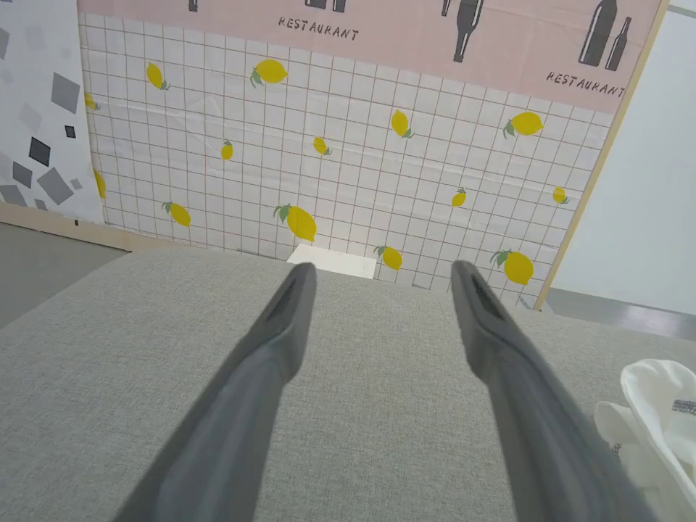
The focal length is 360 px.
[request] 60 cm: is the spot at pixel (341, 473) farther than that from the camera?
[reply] no
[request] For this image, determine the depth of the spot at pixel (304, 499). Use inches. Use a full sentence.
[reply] Looking through the camera, the spot at pixel (304, 499) is about 8.4 in away.
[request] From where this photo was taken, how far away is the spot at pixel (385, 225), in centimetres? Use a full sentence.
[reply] Along the camera's viewing axis, the spot at pixel (385, 225) is 94.6 cm out.
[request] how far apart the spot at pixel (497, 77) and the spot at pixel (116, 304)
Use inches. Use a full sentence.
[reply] The distance separating the spot at pixel (497, 77) and the spot at pixel (116, 304) is roughly 32.1 in.
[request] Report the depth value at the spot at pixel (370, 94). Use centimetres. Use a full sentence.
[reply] Seen from the camera, the spot at pixel (370, 94) lies at a depth of 80.7 cm.
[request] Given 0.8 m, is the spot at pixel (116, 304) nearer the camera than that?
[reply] yes
